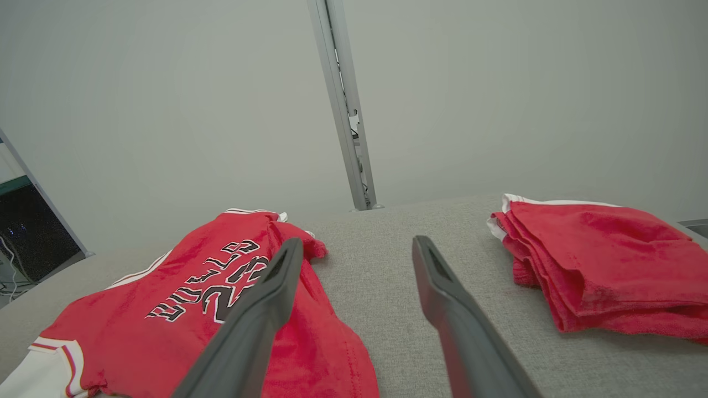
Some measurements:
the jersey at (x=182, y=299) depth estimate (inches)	12.3
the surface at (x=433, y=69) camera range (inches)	23.9
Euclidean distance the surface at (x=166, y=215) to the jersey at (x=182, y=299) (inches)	25.1
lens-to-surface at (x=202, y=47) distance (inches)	24.2
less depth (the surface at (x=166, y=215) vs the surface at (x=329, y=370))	surface at (x=329, y=370)
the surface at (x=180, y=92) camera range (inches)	26.0
